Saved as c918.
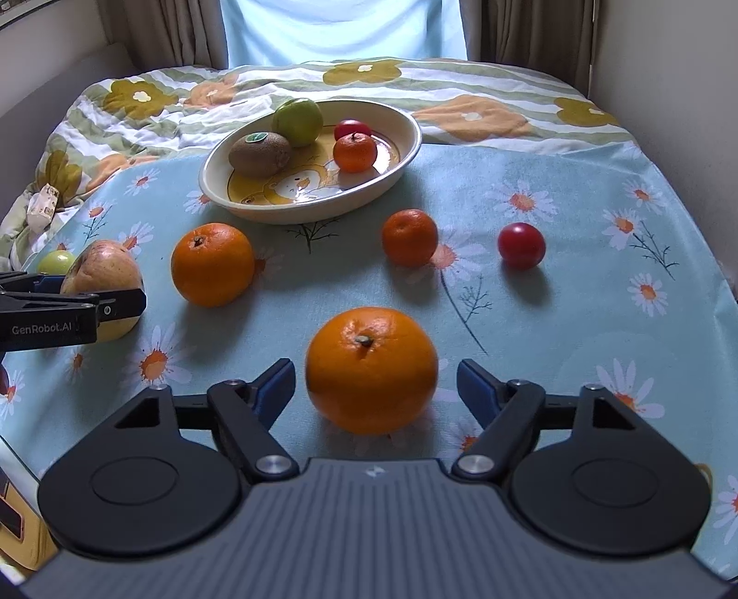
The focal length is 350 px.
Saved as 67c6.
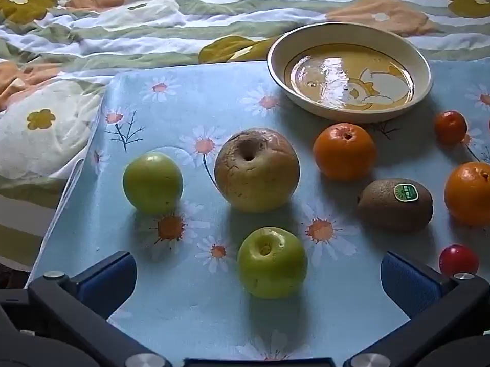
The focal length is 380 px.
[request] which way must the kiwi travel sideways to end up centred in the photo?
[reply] left
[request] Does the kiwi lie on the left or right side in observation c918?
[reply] left
